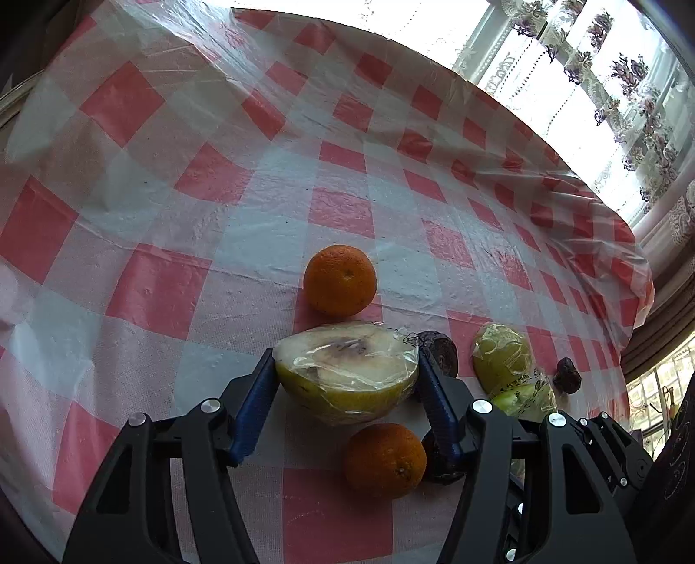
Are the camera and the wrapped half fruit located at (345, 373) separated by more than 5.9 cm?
yes
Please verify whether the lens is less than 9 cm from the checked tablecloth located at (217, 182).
no
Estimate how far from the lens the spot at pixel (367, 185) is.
26.7 cm
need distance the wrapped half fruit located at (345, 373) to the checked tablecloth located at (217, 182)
18.6 cm
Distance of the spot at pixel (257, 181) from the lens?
21.1 cm
